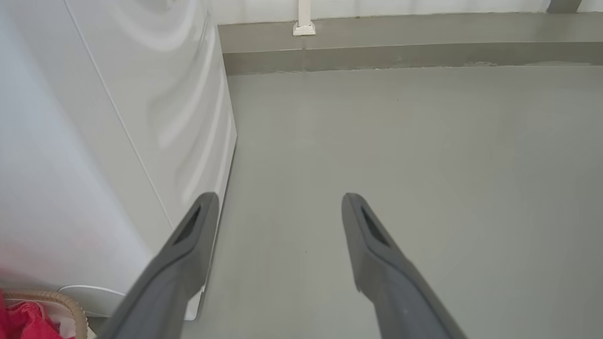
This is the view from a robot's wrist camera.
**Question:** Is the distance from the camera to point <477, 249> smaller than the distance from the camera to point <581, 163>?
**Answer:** yep

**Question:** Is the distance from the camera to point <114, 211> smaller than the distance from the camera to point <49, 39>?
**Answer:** nope

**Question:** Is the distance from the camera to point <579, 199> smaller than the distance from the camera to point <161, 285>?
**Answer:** nope

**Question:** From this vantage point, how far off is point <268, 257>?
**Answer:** Along the camera's viewing axis, point <268, 257> is 51.2 cm out.

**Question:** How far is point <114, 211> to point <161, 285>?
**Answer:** The distance separating point <114, 211> and point <161, 285> is roughly 21.8 cm.

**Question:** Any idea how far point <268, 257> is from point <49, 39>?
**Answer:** Measured in 3D, the distance from point <268, 257> to point <49, 39> is 42.3 cm.

